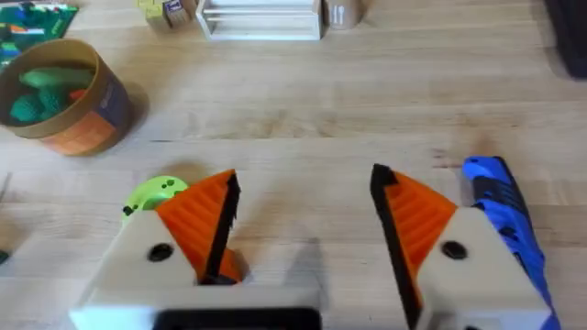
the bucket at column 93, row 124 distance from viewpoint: 42.3 cm
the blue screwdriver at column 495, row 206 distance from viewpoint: 35.1 cm
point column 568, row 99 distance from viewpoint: 43.8 cm
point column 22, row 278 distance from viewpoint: 40.4 cm
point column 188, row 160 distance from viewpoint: 45.5 cm
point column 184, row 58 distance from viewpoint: 54.5 cm
